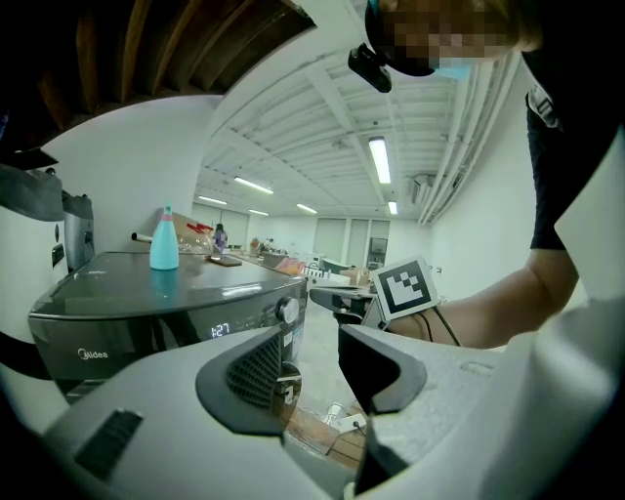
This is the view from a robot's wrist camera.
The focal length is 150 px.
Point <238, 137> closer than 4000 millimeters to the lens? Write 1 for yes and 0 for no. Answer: 1
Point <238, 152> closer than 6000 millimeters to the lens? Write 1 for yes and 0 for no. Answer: 1
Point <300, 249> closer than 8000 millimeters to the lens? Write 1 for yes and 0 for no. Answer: 1
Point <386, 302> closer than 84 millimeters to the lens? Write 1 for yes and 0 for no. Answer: 0
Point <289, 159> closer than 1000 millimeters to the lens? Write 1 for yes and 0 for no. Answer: 0
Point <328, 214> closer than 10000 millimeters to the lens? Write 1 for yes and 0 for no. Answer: 1
